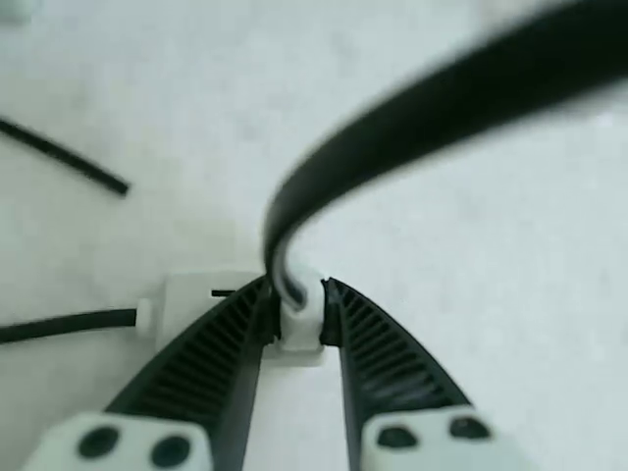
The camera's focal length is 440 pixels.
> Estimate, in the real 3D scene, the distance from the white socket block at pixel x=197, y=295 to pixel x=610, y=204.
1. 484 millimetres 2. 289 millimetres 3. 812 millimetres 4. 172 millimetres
4
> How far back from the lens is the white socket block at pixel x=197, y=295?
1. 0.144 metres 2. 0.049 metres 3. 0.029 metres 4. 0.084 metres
1
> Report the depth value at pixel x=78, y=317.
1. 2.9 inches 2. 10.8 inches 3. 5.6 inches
3
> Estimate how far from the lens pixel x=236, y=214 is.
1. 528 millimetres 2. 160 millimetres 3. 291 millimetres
2
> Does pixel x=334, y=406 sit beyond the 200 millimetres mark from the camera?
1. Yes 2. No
2
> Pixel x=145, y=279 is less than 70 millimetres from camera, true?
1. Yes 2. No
2
